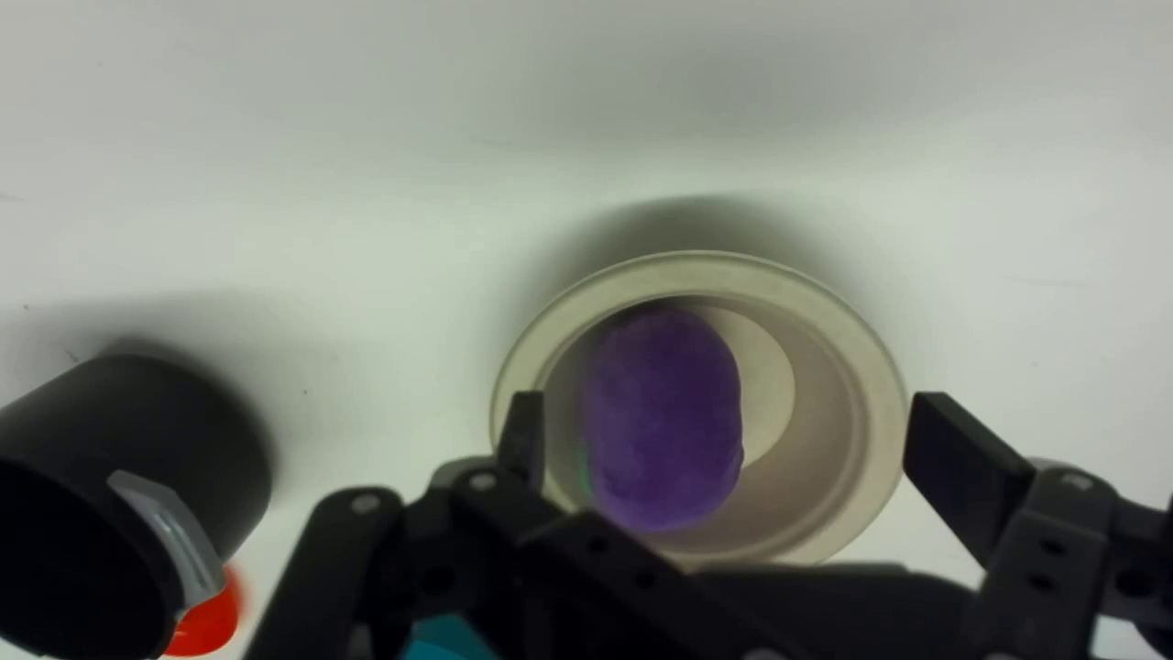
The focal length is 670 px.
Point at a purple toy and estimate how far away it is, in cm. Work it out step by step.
Pixel: (662, 390)
Edge pixels: (658, 309), (667, 529)
Span in pixels = √((667 - 658)² + (529 - 309)²) = 220 px
Actual span ≈ 7.6 cm
Depth = focal length · actual span / span in pixels = 670 · 7.6 / 220 = 23.1 cm
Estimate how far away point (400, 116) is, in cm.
24.5
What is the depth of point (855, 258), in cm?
25.2
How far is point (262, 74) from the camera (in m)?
0.243
